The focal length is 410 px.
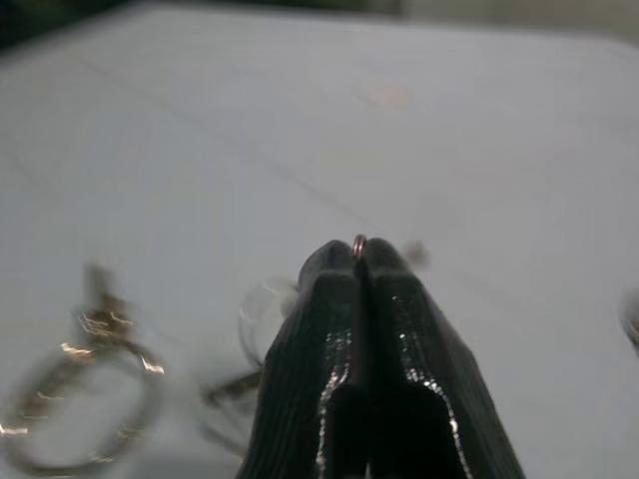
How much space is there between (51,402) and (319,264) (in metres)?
0.101

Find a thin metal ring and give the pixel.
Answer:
(357, 243)

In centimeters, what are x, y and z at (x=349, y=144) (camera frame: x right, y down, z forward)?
(2.3, -6.3, 28.0)

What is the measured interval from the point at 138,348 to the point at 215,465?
5.0 centimetres

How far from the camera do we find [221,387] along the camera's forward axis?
0.419 feet

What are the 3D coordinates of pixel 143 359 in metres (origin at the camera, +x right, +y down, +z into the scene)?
(-0.058, 0.041, 0.135)

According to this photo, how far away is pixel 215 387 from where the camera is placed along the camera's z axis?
12.8cm

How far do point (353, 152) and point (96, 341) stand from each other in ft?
0.617

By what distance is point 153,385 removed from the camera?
128mm

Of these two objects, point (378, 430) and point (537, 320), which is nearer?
point (378, 430)

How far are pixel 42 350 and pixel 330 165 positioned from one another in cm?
17.5

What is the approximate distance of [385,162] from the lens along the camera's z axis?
0.261 meters

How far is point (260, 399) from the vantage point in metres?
0.062

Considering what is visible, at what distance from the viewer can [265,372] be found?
6.5 centimetres

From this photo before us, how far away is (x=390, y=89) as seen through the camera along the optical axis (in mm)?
385

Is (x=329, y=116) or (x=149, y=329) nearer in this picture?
(x=149, y=329)

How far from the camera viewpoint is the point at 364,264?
83 mm

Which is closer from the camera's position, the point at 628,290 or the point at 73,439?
the point at 73,439
